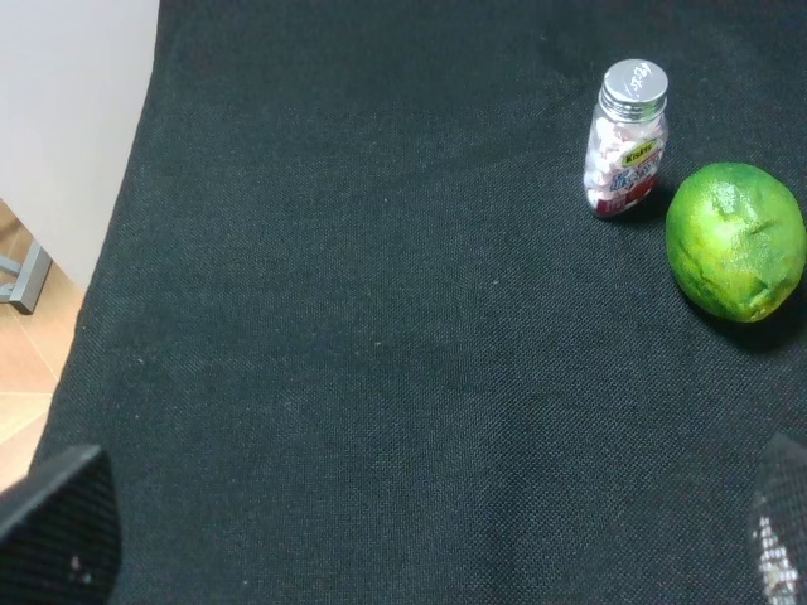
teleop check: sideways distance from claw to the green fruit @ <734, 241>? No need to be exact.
right: 15 cm
